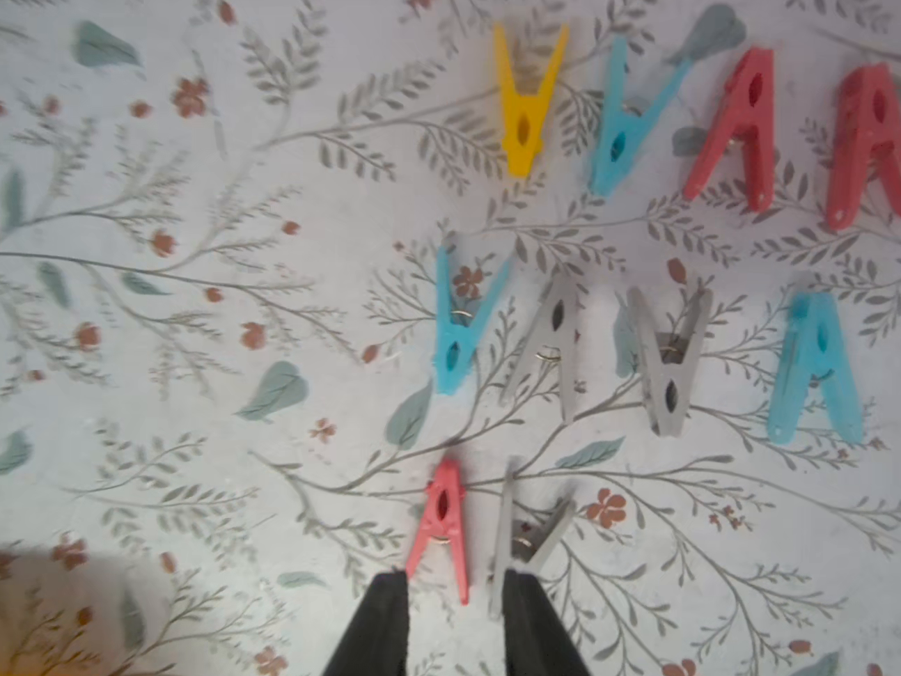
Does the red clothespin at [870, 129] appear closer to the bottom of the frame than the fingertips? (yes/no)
no
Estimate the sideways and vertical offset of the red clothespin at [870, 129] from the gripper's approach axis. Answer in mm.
right by 153 millimeters, up by 75 millimeters
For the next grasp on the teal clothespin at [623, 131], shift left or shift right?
right
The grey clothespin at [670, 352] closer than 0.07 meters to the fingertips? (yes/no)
no
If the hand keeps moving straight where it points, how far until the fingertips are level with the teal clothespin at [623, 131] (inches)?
around 5.2 inches
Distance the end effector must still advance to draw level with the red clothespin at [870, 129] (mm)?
around 126 millimeters
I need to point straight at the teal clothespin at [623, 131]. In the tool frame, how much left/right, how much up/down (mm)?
right by 64 millimeters, up by 73 millimeters
